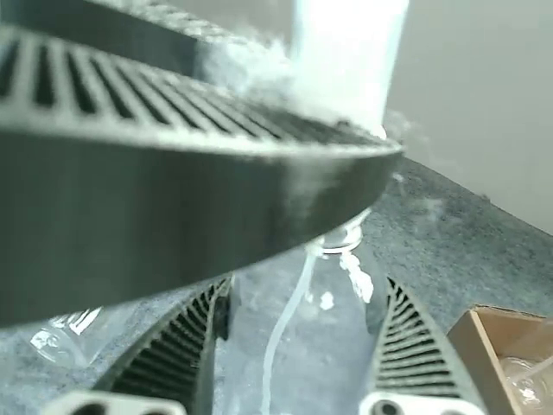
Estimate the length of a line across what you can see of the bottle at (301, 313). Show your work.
Real size: about 4.0 cm
Endpoints: (231, 313), (385, 313)
Size in the image = 385 - 231 = 154 px
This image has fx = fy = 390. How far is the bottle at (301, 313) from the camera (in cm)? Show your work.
Depth = focal length * real size / size in the image = 390 * 4.0 / 154 = 10.1 cm
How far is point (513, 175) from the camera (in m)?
0.410
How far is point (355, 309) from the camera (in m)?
0.090
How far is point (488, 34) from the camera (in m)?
0.370
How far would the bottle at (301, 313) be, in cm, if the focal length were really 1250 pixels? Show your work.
Depth = focal length * real size / size in the image = 1250 * 4.0 / 154 = 32.5 cm
